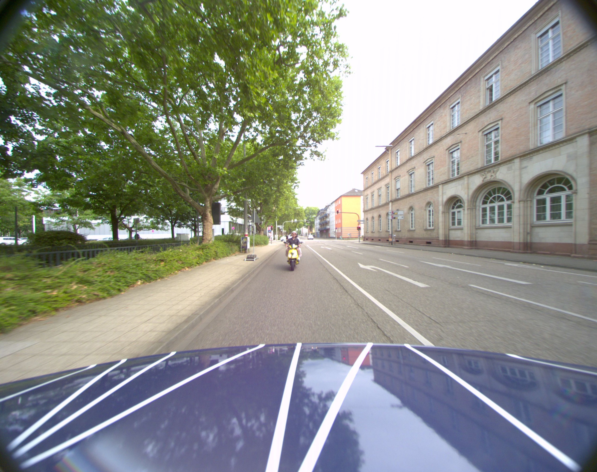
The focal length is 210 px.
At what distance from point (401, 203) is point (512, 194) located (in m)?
13.7

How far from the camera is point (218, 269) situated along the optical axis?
371 inches

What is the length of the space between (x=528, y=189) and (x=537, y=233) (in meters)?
2.61

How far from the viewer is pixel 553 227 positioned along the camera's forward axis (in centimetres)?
1126

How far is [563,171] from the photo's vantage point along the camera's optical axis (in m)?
10.5

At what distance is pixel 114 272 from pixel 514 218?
1944cm

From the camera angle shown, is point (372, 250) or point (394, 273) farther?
point (372, 250)

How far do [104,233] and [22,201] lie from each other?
4700cm

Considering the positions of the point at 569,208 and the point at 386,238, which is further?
the point at 386,238

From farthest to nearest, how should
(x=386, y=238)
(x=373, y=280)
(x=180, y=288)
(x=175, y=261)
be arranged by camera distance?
(x=386, y=238) > (x=175, y=261) > (x=373, y=280) > (x=180, y=288)

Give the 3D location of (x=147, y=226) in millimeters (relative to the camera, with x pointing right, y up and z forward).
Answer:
(-25358, 1989, 34867)

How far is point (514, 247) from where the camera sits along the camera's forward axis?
12852 millimetres

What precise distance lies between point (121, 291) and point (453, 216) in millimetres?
22819

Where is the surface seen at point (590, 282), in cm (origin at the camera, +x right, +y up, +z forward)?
(884, -135, 637)

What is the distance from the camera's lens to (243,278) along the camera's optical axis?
7661 millimetres

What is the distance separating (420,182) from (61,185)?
3078cm

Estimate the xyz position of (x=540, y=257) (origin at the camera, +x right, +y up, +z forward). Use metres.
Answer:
(13.54, -1.05, 11.78)

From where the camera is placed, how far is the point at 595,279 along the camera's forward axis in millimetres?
7056

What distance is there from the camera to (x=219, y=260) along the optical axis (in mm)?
12017

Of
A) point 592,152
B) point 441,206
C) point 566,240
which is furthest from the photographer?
point 441,206

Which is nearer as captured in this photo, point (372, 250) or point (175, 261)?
point (175, 261)

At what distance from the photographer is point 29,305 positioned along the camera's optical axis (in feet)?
11.6

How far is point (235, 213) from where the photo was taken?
3818 centimetres
